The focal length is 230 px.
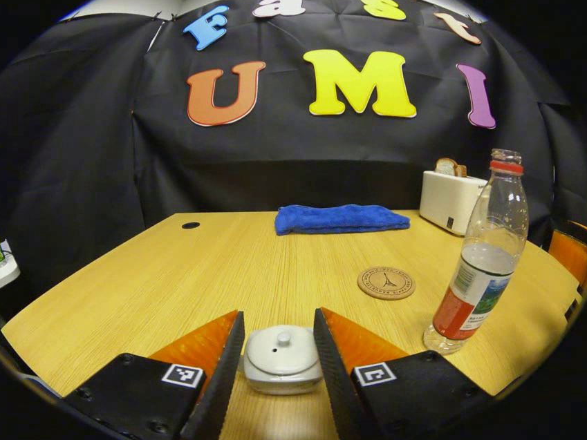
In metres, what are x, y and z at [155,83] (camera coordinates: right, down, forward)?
(-0.593, -0.689, 0.647)

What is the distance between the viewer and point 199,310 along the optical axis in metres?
0.244

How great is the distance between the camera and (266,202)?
0.735 metres

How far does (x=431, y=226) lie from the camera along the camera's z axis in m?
0.530

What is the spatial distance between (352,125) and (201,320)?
2.233 ft

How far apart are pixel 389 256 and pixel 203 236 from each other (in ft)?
1.386

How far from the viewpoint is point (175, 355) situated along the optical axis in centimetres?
7.6

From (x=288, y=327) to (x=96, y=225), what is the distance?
0.873 m

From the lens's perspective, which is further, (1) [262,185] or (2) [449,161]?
(1) [262,185]

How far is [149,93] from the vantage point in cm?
65.7

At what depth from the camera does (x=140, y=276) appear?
30.5 centimetres

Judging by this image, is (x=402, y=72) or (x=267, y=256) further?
(x=402, y=72)

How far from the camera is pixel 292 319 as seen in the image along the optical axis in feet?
0.780

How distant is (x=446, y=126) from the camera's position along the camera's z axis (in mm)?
545

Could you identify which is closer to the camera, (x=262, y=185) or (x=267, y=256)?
(x=267, y=256)

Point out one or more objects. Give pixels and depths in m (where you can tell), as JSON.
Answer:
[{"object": "white toaster", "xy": [449, 195], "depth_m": 0.457}, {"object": "wooden table", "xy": [173, 282], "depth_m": 0.304}, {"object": "small white teapot", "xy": [283, 359], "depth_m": 0.107}, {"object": "folded blue towel", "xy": [340, 220], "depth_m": 0.526}, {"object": "clear bottle", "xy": [480, 261]}, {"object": "round coaster", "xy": [386, 282], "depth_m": 0.295}]

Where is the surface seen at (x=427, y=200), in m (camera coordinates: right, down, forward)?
(0.393, -0.066, 0.561)

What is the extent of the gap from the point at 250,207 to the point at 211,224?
18.3cm
